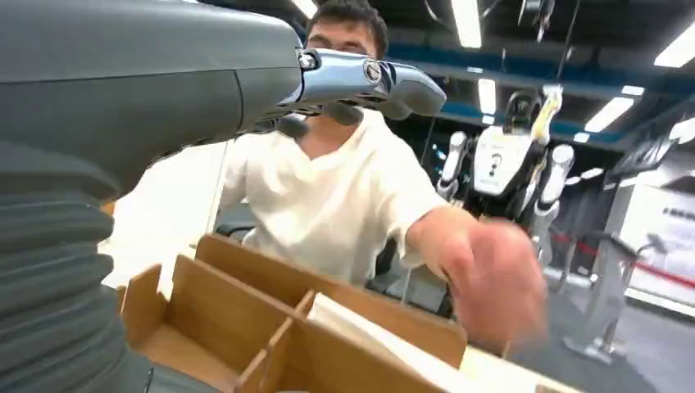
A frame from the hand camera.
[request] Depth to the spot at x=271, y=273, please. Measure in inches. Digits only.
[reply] 9.3
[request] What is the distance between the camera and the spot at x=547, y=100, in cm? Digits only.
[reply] 179.7
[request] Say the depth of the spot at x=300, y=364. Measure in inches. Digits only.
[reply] 7.9
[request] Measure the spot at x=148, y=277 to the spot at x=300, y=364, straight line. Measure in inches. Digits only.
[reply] 4.2
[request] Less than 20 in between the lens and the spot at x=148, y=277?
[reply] Yep
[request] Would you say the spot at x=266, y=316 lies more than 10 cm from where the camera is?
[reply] Yep
